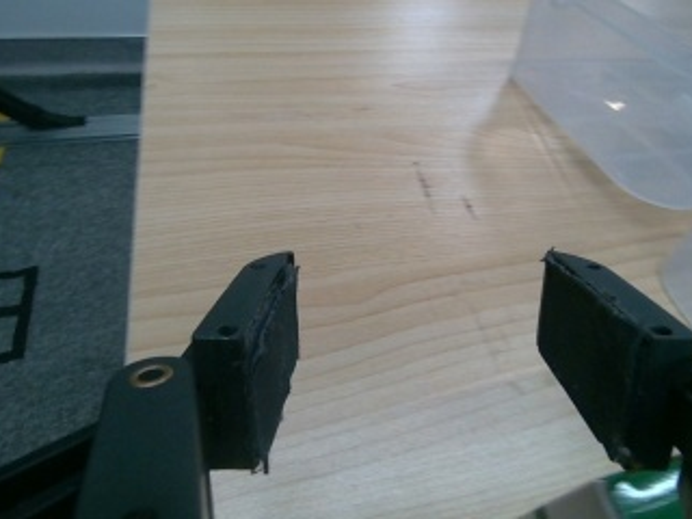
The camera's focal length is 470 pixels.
Could you tell me how far apart the spot at <89, 373> and the spot at <314, 463> really are?
0.738 meters
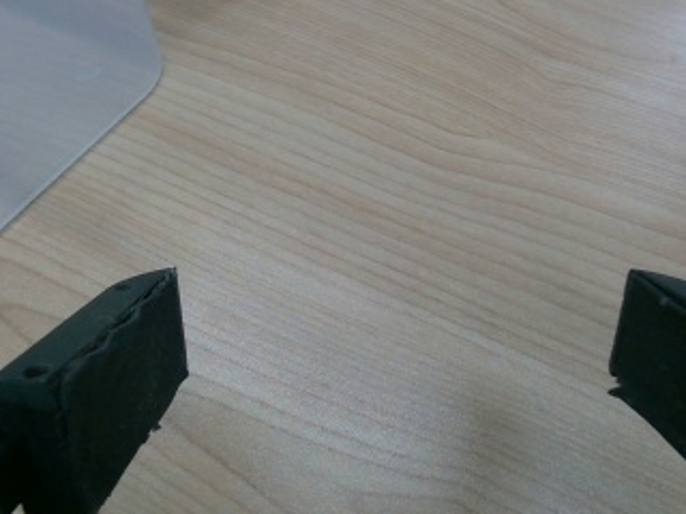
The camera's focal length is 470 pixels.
Could you tell me how far apart the spot at <266, 176> and the spot at <376, 275> really are?
0.050 meters
